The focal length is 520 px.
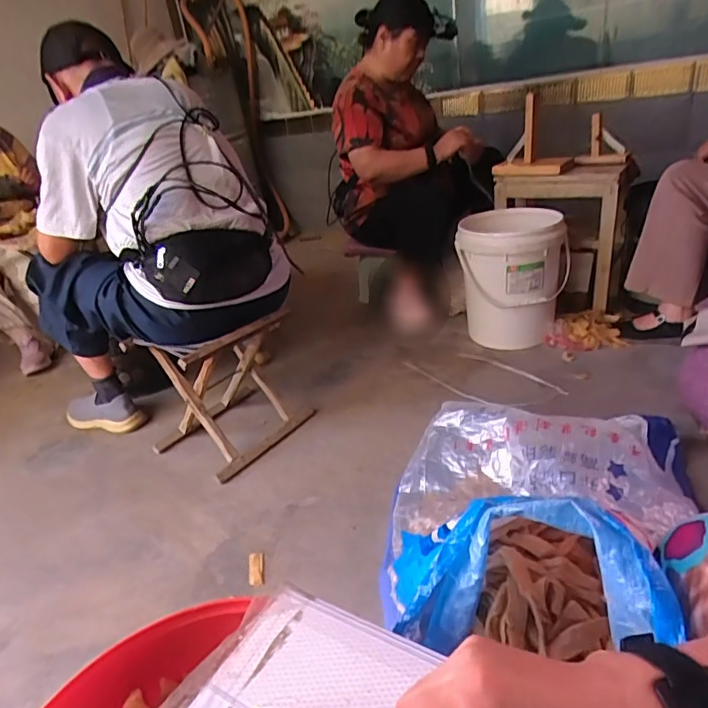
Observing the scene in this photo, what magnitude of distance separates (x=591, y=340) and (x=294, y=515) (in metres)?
0.967

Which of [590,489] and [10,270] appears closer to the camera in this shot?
[590,489]

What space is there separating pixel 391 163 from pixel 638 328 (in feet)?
2.747

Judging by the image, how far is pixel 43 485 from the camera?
1.205m

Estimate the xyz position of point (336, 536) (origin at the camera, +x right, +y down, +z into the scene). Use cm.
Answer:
(-3.2, 33.4, 96.0)

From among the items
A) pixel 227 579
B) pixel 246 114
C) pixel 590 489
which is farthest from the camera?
pixel 246 114

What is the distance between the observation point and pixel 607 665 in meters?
0.283

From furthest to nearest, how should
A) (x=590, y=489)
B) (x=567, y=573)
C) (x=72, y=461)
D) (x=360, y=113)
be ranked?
(x=360, y=113) > (x=72, y=461) > (x=590, y=489) > (x=567, y=573)

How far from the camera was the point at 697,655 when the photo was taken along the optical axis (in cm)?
28.2

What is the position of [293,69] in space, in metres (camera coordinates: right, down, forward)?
(-0.280, -1.311, 2.414)

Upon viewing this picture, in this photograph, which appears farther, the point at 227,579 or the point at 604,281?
the point at 604,281

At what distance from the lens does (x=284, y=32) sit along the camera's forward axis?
2364 millimetres

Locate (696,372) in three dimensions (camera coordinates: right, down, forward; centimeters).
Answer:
(70.8, 3.9, 108.3)

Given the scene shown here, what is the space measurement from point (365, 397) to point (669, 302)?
843 millimetres

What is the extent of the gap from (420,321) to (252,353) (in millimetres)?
611

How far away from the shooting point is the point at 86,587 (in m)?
0.939

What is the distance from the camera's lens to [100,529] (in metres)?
1.054

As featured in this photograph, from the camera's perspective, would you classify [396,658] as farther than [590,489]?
No

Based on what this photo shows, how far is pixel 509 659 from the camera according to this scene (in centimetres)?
27.4

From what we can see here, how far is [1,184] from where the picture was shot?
1.861 metres

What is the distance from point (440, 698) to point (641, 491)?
70.4cm

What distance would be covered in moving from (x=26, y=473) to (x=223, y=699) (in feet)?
3.709

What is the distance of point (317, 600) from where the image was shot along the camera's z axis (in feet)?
1.406
